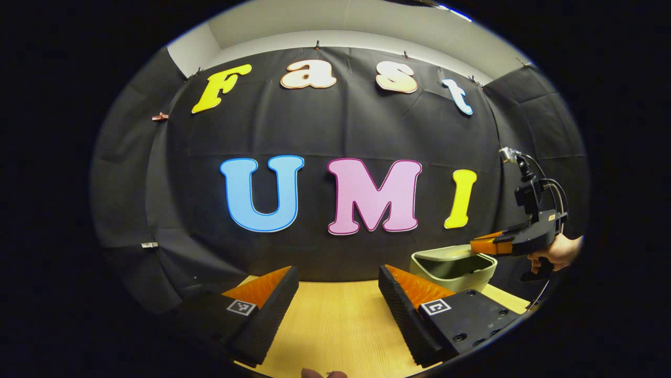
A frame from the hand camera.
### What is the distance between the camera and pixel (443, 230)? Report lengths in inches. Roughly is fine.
~24 in

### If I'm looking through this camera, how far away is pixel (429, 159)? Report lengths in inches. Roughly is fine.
~23 in

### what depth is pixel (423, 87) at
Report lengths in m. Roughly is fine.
~0.55 m

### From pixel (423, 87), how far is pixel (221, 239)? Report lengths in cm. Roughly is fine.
~118 cm

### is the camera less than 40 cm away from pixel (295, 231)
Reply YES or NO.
NO

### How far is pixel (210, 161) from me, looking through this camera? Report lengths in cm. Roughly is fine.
~54 cm

